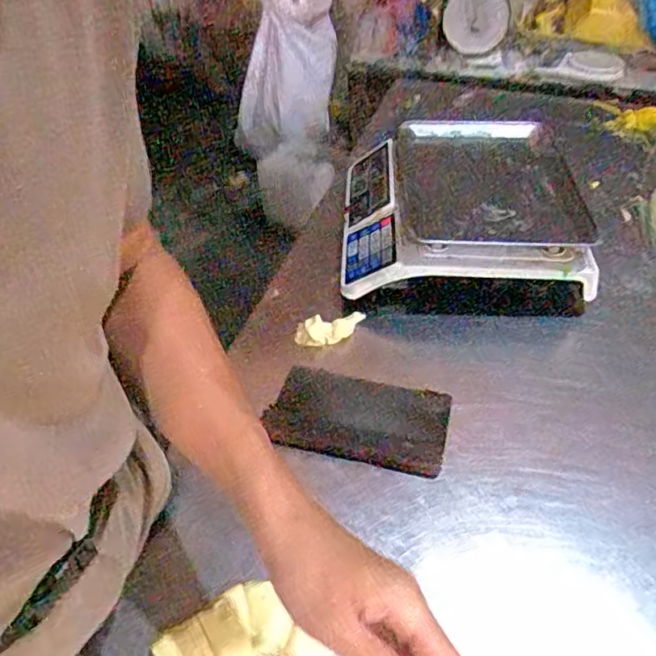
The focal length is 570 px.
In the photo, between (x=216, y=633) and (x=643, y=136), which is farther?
(x=643, y=136)

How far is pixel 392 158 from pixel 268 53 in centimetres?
162.0

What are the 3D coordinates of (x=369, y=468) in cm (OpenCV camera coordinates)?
(4.5, 15.0, 61.1)

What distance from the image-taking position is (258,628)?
47.5 cm

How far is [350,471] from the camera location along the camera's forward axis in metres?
0.616

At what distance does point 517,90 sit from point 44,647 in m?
1.607

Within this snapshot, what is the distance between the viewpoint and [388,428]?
0.646 metres

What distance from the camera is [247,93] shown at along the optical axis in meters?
2.284

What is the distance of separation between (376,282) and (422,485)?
0.863 ft

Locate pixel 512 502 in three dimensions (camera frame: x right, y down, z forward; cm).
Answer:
(18.7, 17.7, 57.6)

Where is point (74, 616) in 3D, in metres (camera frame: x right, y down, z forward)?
(-0.173, 0.197, 0.389)

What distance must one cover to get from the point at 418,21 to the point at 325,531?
153.5cm

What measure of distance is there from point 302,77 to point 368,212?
155.8cm

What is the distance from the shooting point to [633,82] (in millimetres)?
1309

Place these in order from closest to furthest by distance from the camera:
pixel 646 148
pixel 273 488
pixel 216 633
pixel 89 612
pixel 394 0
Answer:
1. pixel 273 488
2. pixel 89 612
3. pixel 216 633
4. pixel 646 148
5. pixel 394 0

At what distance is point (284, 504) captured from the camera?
1.135 feet

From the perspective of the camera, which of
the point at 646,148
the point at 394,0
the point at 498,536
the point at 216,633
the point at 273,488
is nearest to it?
the point at 273,488

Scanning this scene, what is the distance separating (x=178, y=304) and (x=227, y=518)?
0.261 metres

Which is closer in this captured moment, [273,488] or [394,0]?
[273,488]

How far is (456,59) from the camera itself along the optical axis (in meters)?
1.552

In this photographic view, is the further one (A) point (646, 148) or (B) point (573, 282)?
(A) point (646, 148)

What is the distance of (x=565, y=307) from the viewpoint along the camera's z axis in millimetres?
715

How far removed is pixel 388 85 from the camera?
146.3 cm
